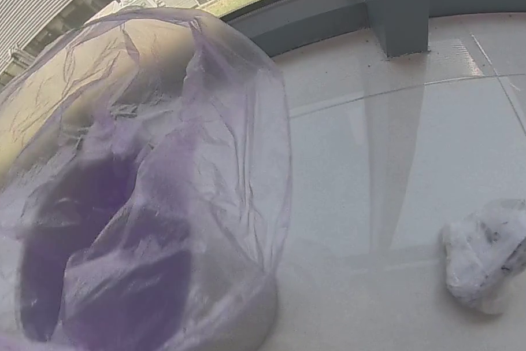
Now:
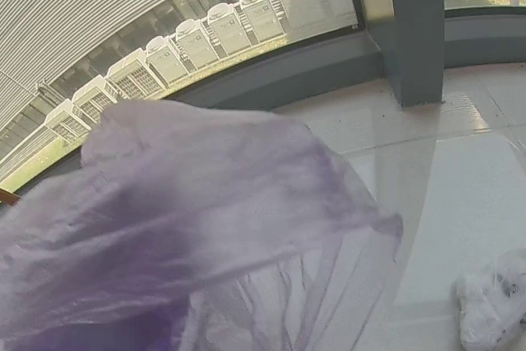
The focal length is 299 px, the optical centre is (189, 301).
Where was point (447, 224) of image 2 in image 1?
[434, 173]
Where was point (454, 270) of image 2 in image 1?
[441, 217]
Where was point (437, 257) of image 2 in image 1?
[425, 205]
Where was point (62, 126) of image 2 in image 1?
[40, 91]
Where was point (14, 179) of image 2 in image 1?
out of view
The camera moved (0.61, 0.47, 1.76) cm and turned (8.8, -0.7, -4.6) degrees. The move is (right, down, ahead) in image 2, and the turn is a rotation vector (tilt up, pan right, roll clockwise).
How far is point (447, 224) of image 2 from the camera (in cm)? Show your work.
Match in image 1: (434, 173)
Lens distortion: too large to triangulate
Estimated depth ≈ 27.3 cm
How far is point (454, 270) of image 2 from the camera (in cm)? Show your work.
Match in image 1: (441, 217)
Lens distortion: too large to triangulate
Estimated depth ≈ 26.0 cm
